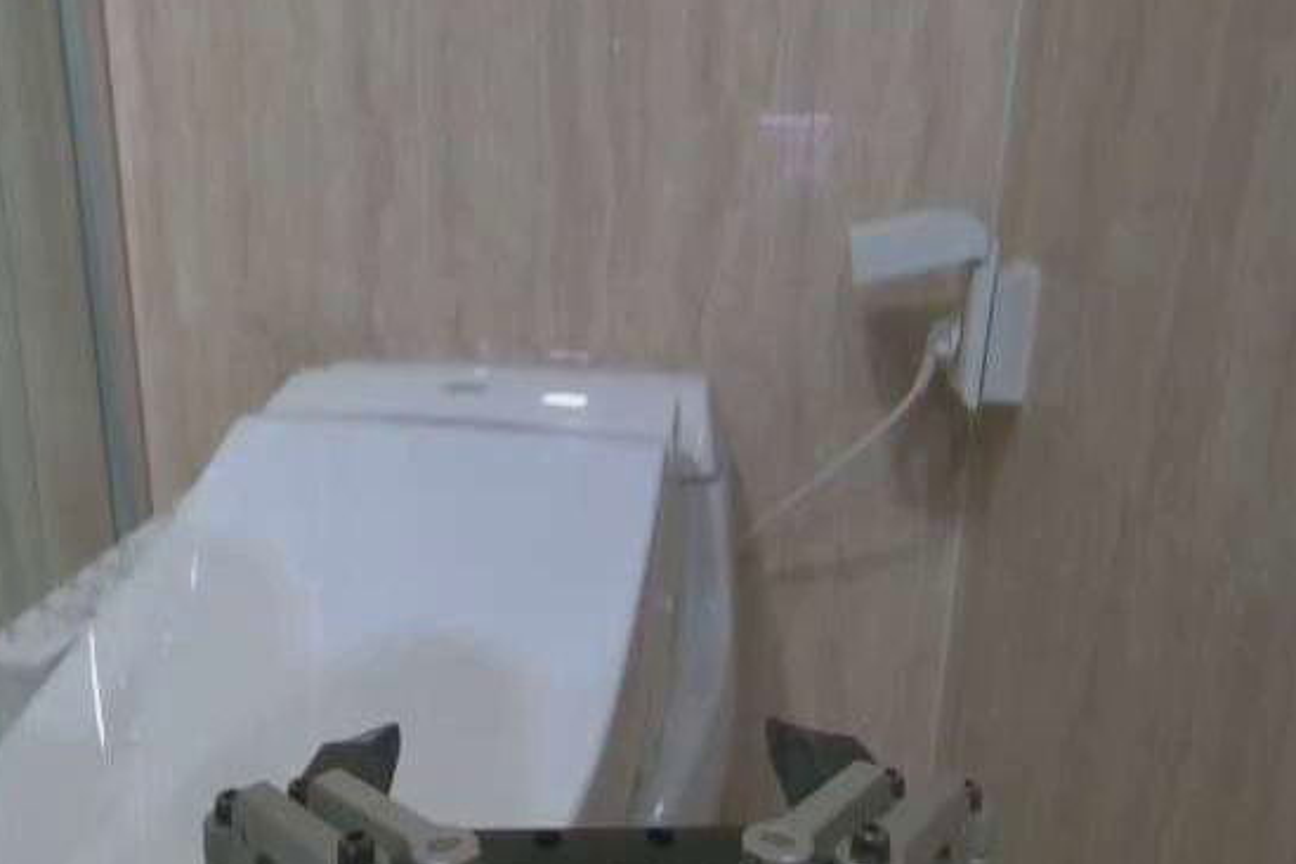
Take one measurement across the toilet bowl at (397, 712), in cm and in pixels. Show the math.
Actual span: about 51.9 cm
Edges: (22, 716), (730, 710)
Span in pixels = sqrt((730 - 22)^2 + (716 - 710)^2) = 708 px
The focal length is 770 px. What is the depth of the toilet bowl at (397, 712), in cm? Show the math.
Distance = focal length * actual span / span in pixels = 770 * 51.9 / 708 = 56.4 cm
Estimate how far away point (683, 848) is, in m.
0.144
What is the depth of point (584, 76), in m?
0.854
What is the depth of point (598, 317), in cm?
89.8
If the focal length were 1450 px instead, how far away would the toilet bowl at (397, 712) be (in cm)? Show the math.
Distance = focal length * actual span / span in pixels = 1450 * 51.9 / 708 = 106.3 cm
